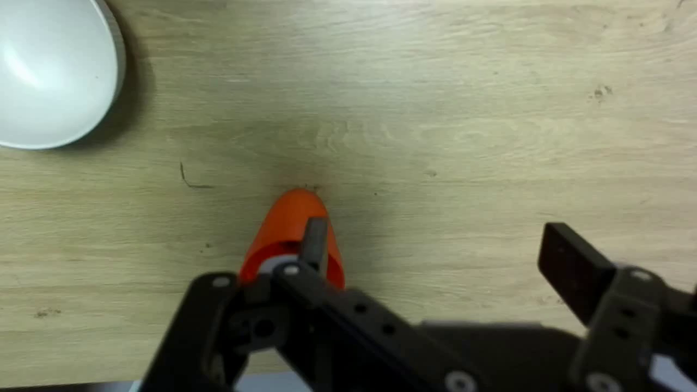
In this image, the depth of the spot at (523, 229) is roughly 46.2 cm.
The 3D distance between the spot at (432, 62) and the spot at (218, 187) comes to 24.6 cm.
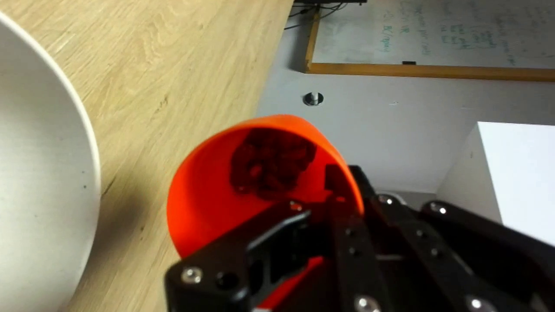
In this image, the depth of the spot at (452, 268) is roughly 8.2 cm.
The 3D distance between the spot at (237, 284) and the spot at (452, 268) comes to 5.7 cm.
